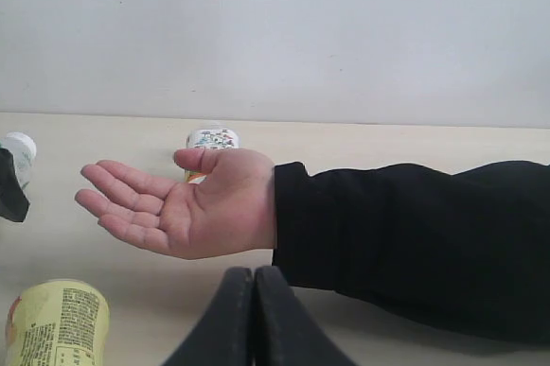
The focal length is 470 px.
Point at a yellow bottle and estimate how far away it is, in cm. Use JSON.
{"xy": [51, 342], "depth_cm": 27.1}
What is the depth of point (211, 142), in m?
0.48
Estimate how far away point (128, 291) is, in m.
0.39
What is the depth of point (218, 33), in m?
0.64
